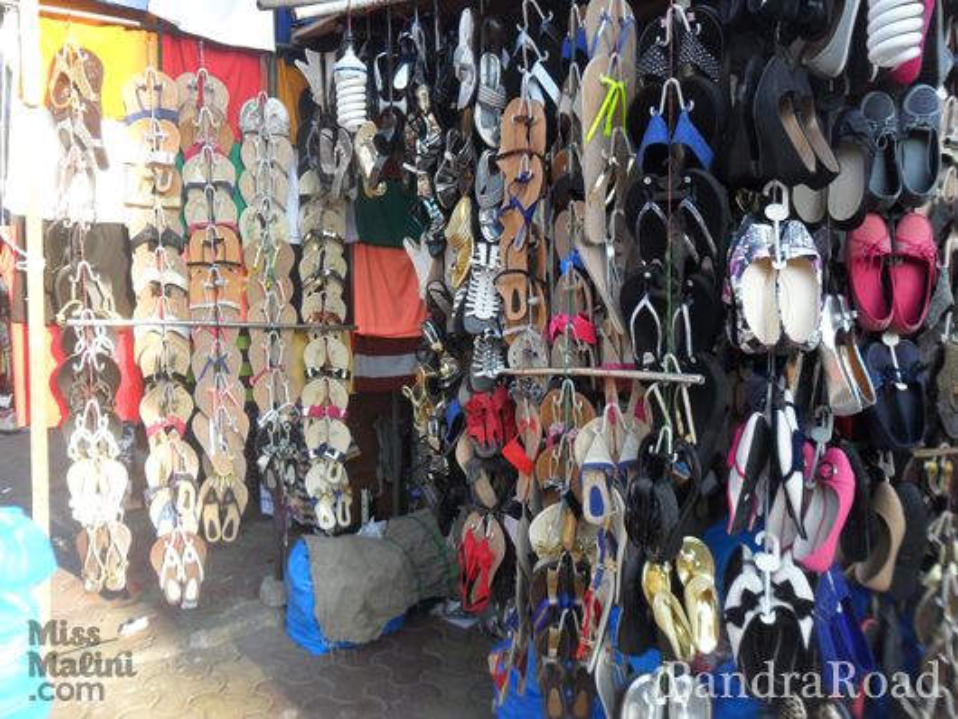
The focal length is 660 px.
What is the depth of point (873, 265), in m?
1.54
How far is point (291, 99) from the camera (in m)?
2.97
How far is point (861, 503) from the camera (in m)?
1.55
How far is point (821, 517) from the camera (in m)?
1.52
